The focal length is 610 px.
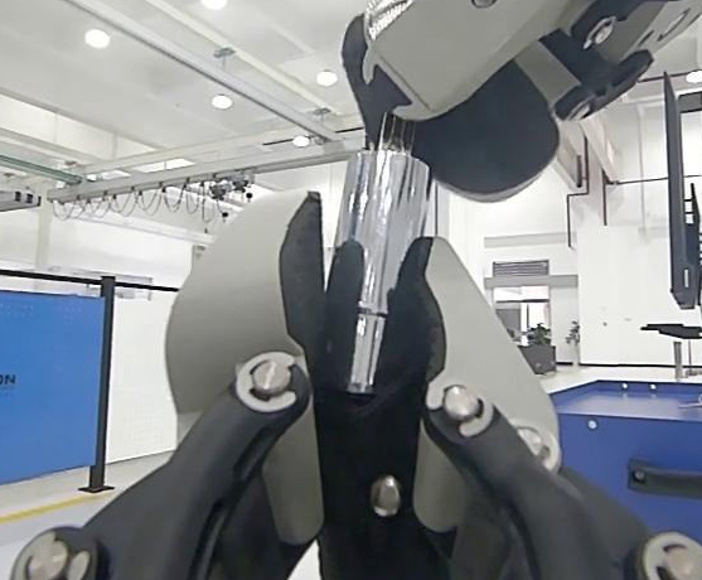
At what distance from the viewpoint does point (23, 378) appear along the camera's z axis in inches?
120.68

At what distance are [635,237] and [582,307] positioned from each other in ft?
3.487

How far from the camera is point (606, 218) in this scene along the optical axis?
7.459m

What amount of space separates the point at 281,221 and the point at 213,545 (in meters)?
0.061

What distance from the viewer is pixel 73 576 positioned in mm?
71

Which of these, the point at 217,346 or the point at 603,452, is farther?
the point at 603,452

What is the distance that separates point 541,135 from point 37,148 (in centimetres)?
761.8

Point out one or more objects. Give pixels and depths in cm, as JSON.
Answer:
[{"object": "lock", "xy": [385, 259], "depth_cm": 12.2}]

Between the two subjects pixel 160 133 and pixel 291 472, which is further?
pixel 160 133

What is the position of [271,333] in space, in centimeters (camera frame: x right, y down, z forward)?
(-1.3, 0.7, 10.3)

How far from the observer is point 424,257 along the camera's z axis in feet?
0.395

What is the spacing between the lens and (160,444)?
3834mm

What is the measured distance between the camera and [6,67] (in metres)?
5.640

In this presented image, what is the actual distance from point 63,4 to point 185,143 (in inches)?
102.13

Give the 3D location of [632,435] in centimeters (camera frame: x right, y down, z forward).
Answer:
(26.0, 13.5, 55.3)

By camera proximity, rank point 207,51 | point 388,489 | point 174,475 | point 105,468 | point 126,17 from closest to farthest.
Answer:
point 174,475
point 388,489
point 105,468
point 126,17
point 207,51

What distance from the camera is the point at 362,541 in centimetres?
11.2

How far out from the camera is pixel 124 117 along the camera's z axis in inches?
269.72
